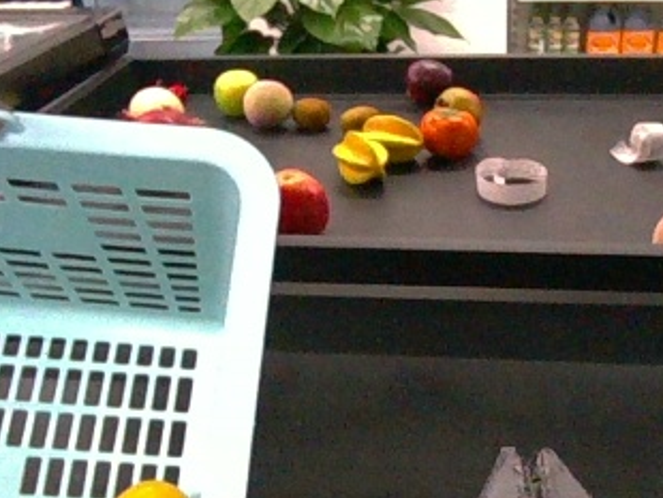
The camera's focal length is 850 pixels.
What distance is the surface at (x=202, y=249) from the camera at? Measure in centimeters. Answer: 47.1 cm
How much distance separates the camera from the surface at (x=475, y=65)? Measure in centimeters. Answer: 151.6 cm
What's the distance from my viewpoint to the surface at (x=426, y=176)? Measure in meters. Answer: 1.223 m
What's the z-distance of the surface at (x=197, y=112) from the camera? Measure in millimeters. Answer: 1571 mm
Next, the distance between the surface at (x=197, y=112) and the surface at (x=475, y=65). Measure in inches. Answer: 19.8 in
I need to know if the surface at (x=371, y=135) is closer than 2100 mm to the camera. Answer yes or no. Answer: yes
